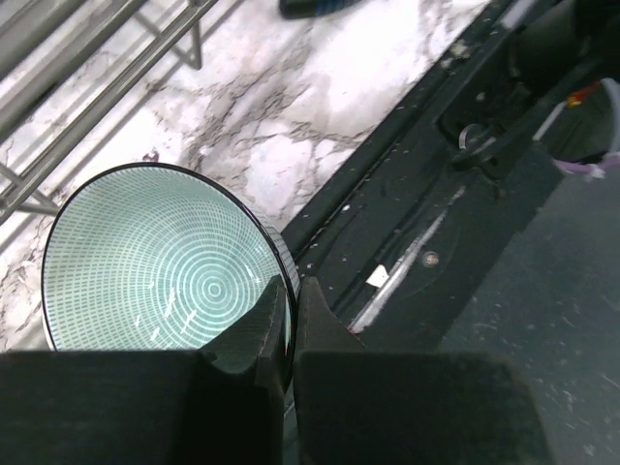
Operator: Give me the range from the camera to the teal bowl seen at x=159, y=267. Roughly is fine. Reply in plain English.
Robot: From the viewpoint of this photo, the teal bowl seen at x=159, y=267 is 0.18 m away.
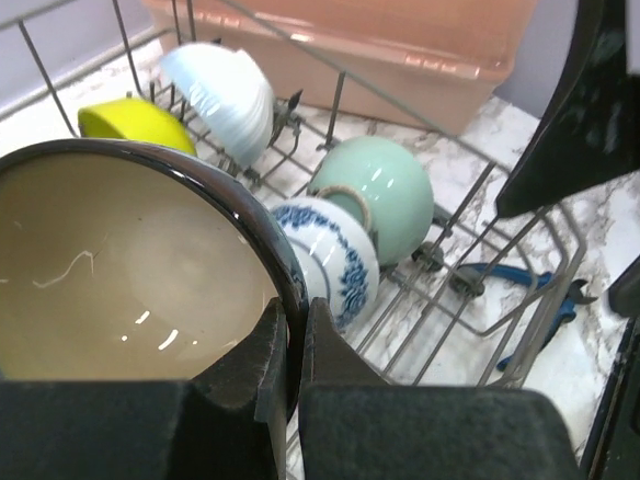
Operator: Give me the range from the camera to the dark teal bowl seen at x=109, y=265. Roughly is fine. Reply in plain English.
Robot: From the viewpoint of this photo, the dark teal bowl seen at x=109, y=265 is 0.17 m away.
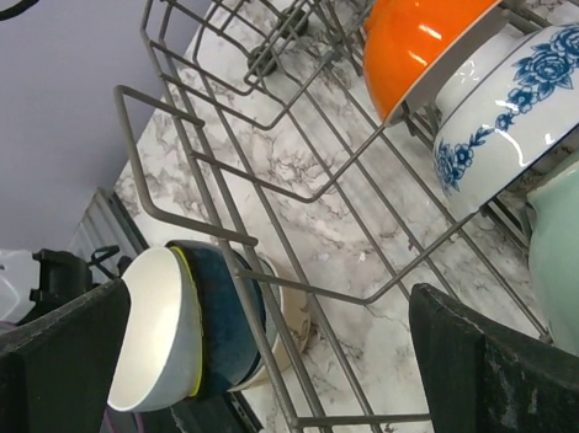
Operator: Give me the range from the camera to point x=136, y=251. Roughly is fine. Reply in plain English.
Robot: From the viewpoint of this photo, point x=136, y=251 is 0.67 m away.
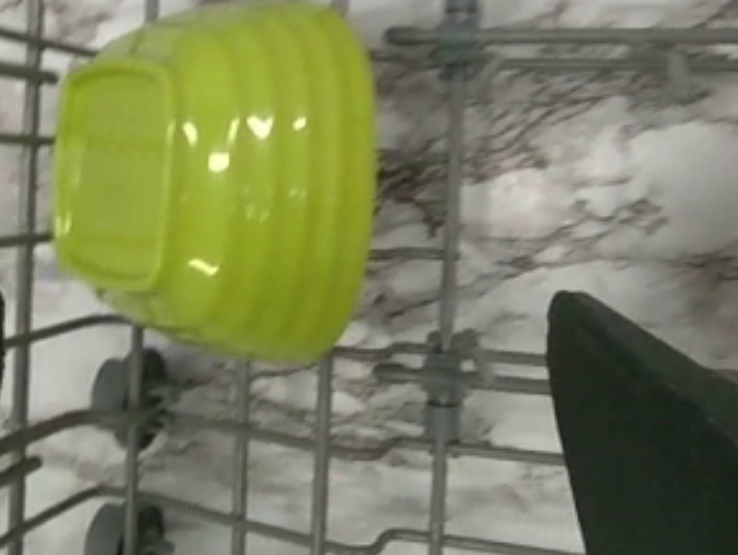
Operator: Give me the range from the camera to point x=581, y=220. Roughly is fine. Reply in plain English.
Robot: From the viewpoint of this photo, point x=581, y=220 is 0.33 m away.
